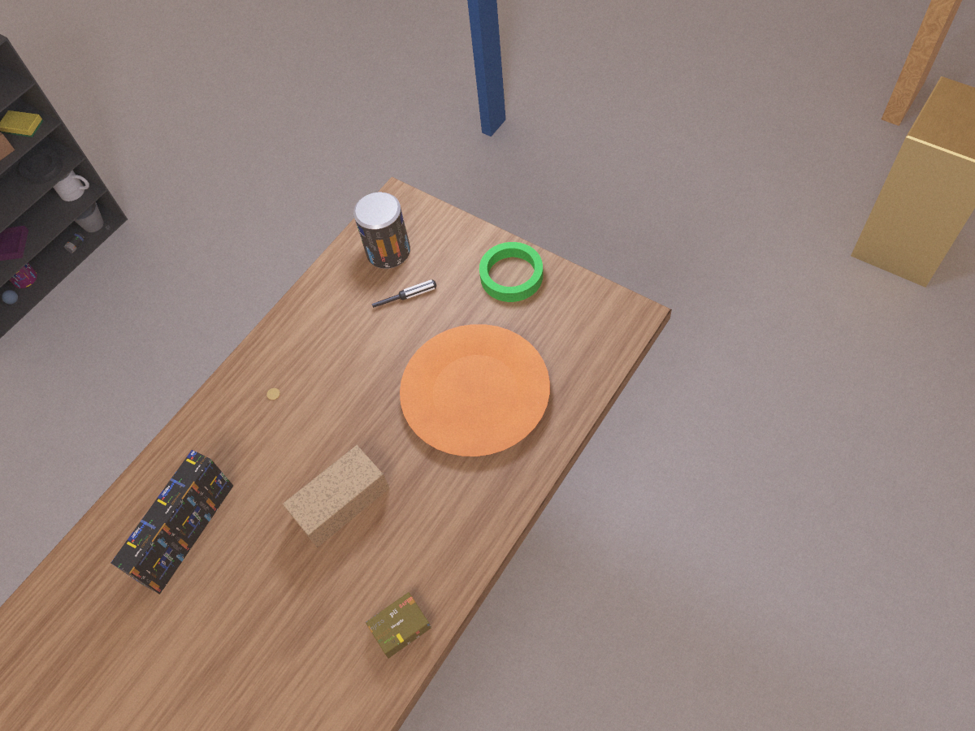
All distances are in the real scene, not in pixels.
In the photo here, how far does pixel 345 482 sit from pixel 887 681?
142.4 cm

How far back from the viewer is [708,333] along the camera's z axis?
242.2cm

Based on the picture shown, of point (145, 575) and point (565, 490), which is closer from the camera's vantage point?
point (145, 575)

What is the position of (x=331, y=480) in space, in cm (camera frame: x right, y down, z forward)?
(-21.4, 15.7, 119.0)

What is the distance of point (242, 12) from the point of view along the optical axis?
10.763ft

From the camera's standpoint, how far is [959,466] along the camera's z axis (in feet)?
7.132

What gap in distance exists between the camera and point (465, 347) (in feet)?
4.369

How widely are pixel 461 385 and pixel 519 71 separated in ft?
6.581

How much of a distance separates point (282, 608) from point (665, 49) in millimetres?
2494

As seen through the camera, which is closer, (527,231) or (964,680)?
(964,680)

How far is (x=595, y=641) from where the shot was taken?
6.650 ft

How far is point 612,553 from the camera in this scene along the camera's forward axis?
6.983 feet

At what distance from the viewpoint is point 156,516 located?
113.5cm

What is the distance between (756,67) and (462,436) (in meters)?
2.216

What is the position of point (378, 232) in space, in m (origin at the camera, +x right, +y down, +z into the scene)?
(-0.169, -0.205, 1.345)

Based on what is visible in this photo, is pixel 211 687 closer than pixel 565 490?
Yes

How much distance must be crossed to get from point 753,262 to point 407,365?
5.052 feet

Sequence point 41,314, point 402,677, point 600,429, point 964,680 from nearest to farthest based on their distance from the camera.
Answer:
point 402,677
point 964,680
point 600,429
point 41,314

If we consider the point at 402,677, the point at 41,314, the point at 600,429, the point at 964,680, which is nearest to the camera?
the point at 402,677

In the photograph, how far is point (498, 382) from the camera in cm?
130.2

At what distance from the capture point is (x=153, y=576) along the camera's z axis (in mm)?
1148

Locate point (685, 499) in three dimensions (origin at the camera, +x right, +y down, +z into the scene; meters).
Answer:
(0.496, 0.337, 2.184)

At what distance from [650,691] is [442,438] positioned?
3.422 feet
